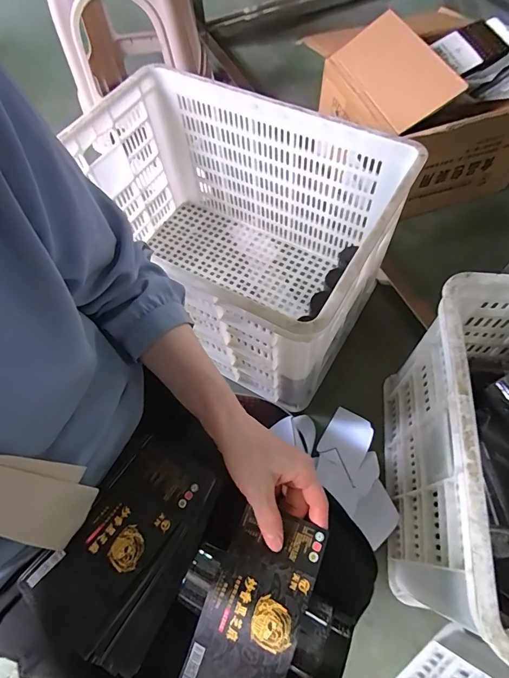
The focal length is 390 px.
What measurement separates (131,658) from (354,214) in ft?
2.620

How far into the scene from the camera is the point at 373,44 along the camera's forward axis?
0.835 metres

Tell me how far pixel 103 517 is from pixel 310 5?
188.6cm

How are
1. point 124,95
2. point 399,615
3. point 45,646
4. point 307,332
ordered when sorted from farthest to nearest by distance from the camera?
point 124,95, point 399,615, point 307,332, point 45,646

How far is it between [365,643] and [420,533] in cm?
22.2

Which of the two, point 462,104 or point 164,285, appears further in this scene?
point 462,104

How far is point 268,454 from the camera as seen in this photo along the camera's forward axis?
14.49 inches

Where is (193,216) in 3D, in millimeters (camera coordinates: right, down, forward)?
(-166, -335, 1063)

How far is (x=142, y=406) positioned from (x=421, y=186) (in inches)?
32.48

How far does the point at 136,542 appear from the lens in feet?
1.255

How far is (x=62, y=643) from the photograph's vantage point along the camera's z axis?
340 mm

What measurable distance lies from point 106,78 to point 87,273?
1.298 metres

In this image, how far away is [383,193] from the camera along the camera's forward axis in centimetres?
74.6

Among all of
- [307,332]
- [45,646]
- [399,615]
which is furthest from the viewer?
[399,615]

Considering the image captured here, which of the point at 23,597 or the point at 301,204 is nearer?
the point at 23,597

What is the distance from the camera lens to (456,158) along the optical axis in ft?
2.853

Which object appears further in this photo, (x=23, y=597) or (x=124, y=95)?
(x=124, y=95)

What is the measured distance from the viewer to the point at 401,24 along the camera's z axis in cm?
84.0

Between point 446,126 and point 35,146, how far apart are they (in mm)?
652

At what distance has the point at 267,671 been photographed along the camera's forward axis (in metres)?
0.327

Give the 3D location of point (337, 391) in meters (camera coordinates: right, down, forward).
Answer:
(0.177, 0.112, 0.835)

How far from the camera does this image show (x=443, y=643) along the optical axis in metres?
0.602

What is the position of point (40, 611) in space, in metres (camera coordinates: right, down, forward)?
(-0.196, 0.251, 0.358)
